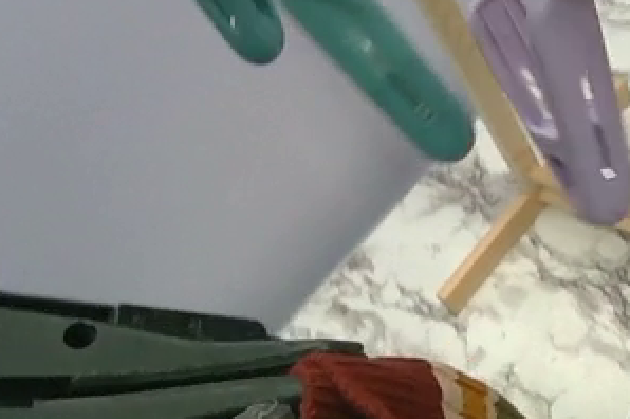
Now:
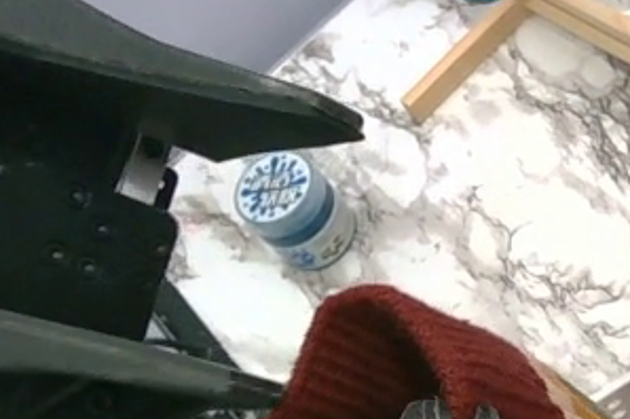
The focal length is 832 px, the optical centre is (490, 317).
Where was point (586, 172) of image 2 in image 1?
[613, 337]
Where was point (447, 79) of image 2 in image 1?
[476, 271]
